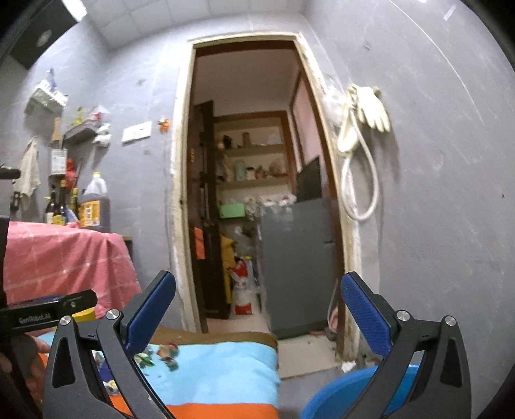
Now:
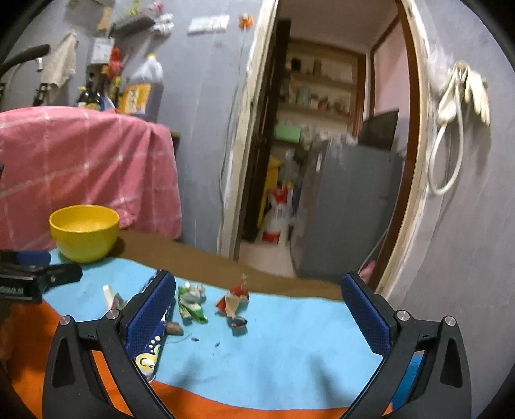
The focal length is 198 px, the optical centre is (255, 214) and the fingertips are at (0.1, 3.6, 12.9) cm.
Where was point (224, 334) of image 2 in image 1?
[164, 370]
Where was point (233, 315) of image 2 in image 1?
[166, 357]
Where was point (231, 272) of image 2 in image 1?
[171, 335]
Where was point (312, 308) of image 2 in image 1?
[222, 349]
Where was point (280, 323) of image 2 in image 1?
[199, 360]
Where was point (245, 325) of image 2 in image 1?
[176, 364]
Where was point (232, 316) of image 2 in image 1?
[165, 357]
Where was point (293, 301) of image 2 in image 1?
[209, 346]
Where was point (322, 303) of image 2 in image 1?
[230, 345]
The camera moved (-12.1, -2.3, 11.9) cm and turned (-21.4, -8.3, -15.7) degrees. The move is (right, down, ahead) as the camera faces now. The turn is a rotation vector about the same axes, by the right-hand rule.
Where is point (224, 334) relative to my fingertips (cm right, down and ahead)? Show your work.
Same point in image 1: (164, 370)
Lens distortion: too large to triangulate
Estimated depth ≈ 18.4 cm
Right of the camera ≈ -3.3 cm
Down from the camera ≈ 12.9 cm
Offset = (right, down, depth) - fingertips = (-3.3, 12.9, 18.4) - (0.1, 3.6, 12.9) = (-3.4, 9.3, 5.5) cm
Between the fingers? no
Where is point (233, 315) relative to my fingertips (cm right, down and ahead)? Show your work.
Same point in image 1: (166, 357)
Lens distortion: too large to triangulate
Estimated depth ≈ 18.9 cm
Right of the camera ≈ -2.3 cm
Down from the camera ≈ 10.6 cm
Offset = (right, down, depth) - fingertips = (-2.3, 10.6, 18.9) - (0.1, 3.6, 12.9) = (-2.4, 7.0, 6.0) cm
Between the fingers? no
